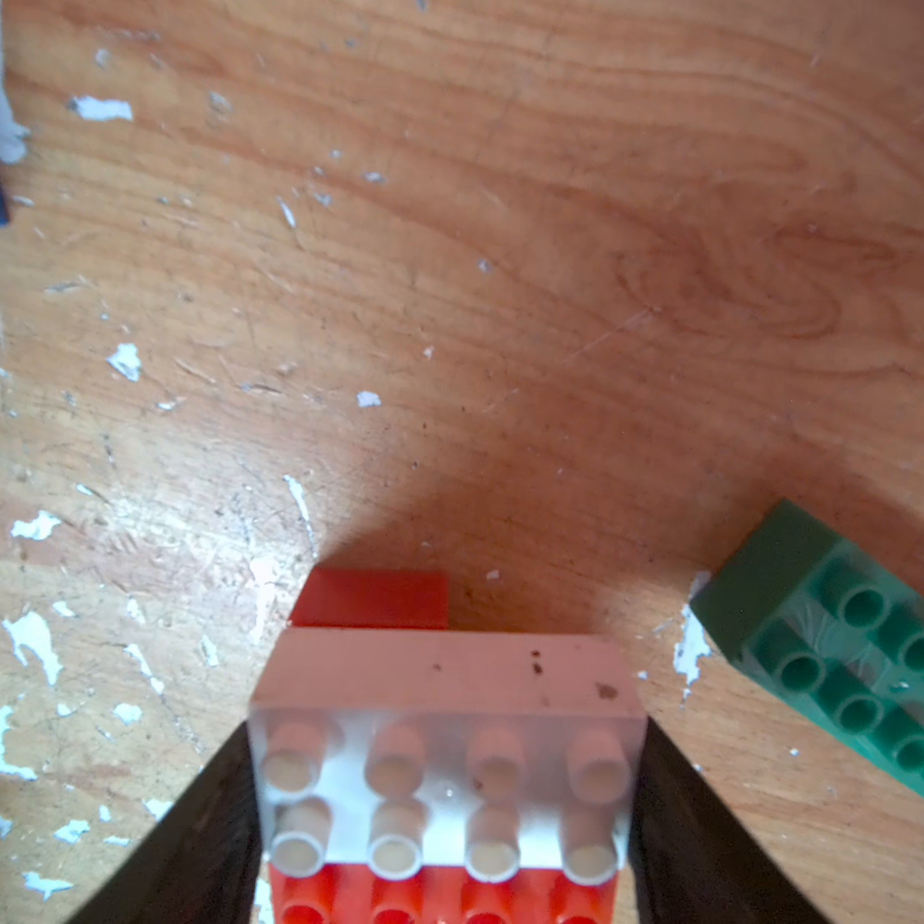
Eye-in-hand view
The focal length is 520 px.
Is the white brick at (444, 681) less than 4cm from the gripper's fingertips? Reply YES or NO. YES
